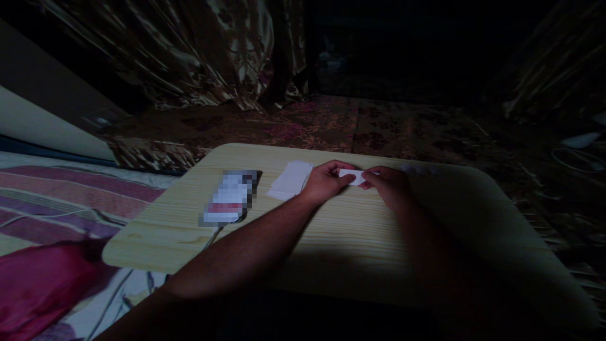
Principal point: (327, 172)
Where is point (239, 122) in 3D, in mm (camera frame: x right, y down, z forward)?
(-519, -387, 881)

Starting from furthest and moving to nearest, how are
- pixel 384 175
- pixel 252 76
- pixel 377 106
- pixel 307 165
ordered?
pixel 377 106 → pixel 252 76 → pixel 307 165 → pixel 384 175

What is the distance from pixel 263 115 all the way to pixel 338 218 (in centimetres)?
97.2

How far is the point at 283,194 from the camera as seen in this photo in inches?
13.30

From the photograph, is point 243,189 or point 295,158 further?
point 295,158

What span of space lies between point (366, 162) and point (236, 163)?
354 mm

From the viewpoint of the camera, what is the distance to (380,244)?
0.265 meters

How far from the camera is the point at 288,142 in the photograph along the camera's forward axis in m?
0.759

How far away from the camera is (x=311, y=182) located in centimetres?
28.8

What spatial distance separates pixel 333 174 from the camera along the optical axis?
32.6cm

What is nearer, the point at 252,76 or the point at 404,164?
the point at 404,164

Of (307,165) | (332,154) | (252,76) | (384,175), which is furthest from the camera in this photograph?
(252,76)

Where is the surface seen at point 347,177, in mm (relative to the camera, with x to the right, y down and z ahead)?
(39, 17, 303)

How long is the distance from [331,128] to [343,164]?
2.110ft

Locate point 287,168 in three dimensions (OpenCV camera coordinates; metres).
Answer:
(-0.107, -0.011, 0.396)

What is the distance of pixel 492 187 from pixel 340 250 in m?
0.438

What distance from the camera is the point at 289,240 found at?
0.246 m

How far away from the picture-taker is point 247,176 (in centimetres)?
34.6

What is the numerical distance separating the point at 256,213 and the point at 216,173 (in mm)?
172

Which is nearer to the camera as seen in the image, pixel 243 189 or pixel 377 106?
pixel 243 189

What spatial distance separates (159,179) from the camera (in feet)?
2.423

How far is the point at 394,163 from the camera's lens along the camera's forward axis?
429 mm

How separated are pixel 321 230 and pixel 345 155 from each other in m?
0.278
